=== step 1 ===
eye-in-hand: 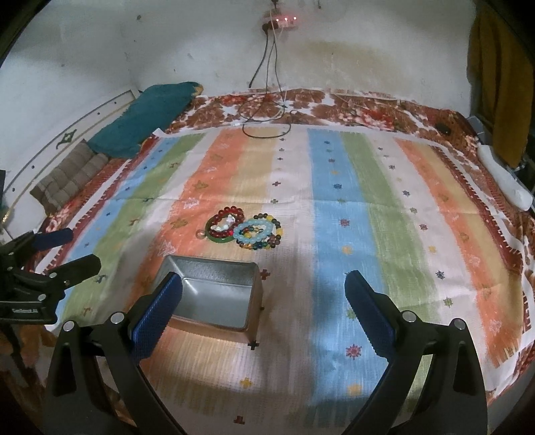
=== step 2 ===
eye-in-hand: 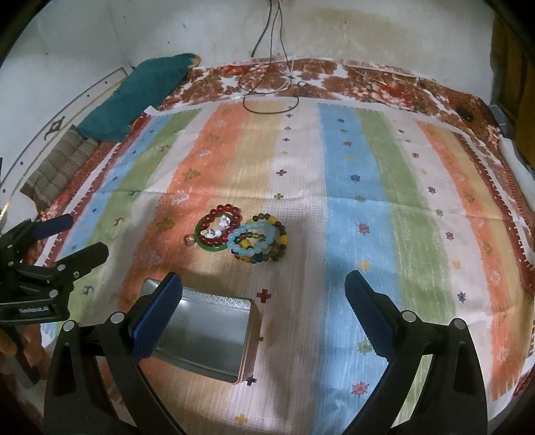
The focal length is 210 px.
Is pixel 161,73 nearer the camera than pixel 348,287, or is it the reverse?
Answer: Pixel 348,287.
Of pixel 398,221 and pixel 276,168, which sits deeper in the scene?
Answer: The more distant is pixel 276,168.
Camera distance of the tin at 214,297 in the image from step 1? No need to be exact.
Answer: 0.29 m.
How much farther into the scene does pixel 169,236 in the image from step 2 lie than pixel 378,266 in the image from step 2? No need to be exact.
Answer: 0.06 m more distance.
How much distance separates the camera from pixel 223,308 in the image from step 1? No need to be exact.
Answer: It's about 0.28 m away.
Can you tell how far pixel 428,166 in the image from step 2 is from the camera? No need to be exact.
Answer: Its depth is about 0.37 m.
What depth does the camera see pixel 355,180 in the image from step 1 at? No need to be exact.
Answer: Its depth is about 0.46 m.
